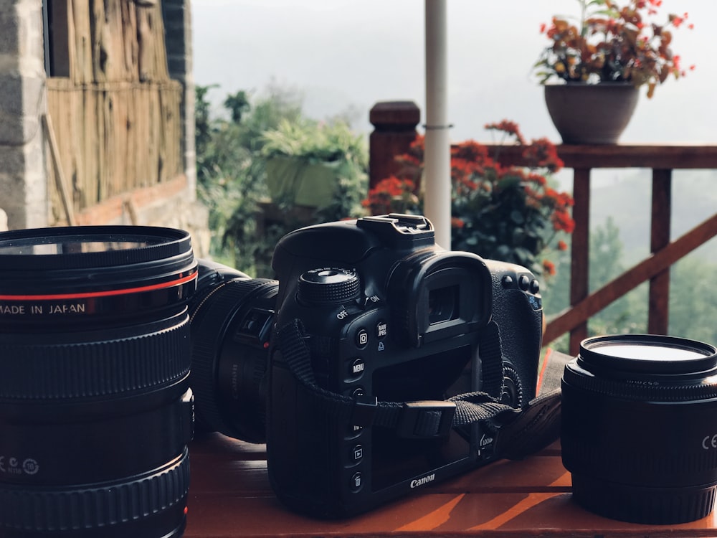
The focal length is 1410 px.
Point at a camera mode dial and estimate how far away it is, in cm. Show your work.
Location: (328, 286)
Opposite edges: (297, 290), (359, 283)
Span in the image = √((359 − 297)² + (290 − 283)²) = 62 px
Actual span ≈ 2.3 cm
Depth = focal length × actual span / span in the image = 1410 × 2.3 / 62 = 52.3 cm
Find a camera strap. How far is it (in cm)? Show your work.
Location: (437, 414)
Opposite edges: (293, 375), (558, 425)
Span in the image = √((558 − 293)² + (425 − 375)²) = 270 px
Actual span ≈ 10.1 cm
Depth = focal length × actual span / span in the image = 1410 × 10.1 / 270 = 52.7 cm
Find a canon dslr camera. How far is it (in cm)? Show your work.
Location: (389, 361)
Opposite edges: (295, 507), (456, 253)
Span in the image = √((456 − 295)² + (507 − 253)²) = 301 px
Actual span ≈ 11.4 cm
Depth = focal length × actual span / span in the image = 1410 × 11.4 / 301 = 53.4 cm
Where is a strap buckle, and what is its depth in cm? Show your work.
Location: (425, 419)
Opposite edges: (396, 425), (454, 413)
Span in the image = √((454 − 396)² + (425 − 413)²) = 59 px
Actual span ≈ 2.2 cm
Depth = focal length × actual span / span in the image = 1410 × 2.2 / 59 = 52.6 cm
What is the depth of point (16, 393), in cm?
46.4
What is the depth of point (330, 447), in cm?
52.1
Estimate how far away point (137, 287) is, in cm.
47.1
